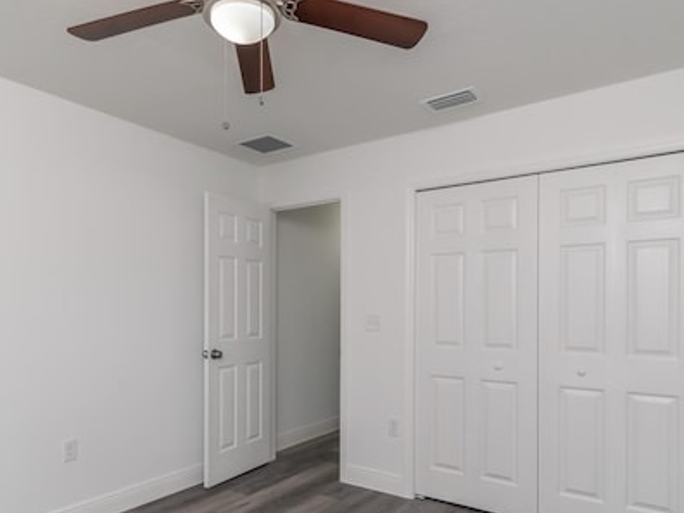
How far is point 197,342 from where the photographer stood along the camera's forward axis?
12.3 ft

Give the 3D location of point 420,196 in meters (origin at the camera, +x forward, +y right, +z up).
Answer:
(3.65, 0.52, 0.40)

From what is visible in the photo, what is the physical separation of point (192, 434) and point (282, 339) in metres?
1.30

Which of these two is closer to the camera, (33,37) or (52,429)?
(33,37)

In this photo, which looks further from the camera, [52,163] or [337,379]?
[337,379]

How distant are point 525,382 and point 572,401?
10.4 inches

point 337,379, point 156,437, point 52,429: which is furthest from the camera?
point 337,379

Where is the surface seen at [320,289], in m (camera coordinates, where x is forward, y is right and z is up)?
(5.26, -0.24, -0.35)

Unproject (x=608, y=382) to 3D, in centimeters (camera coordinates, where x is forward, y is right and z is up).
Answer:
(295, 146, -70)

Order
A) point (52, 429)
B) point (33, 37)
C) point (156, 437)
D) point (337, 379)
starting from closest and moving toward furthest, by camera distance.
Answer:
point (33, 37) < point (52, 429) < point (156, 437) < point (337, 379)

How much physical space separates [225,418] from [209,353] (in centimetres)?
53

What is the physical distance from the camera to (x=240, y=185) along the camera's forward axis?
427 centimetres

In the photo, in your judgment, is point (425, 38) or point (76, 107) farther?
point (76, 107)

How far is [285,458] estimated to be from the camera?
167 inches

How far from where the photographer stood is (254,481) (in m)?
3.68

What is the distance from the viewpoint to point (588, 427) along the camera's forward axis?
2.99 metres

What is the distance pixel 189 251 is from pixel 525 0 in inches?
102

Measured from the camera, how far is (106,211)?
126 inches

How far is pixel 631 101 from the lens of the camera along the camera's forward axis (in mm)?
2971

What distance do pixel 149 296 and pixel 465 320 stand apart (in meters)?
2.11

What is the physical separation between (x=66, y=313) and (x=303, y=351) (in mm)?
2452

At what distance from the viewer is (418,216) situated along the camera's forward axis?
364 cm

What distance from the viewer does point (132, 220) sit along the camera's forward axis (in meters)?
3.35
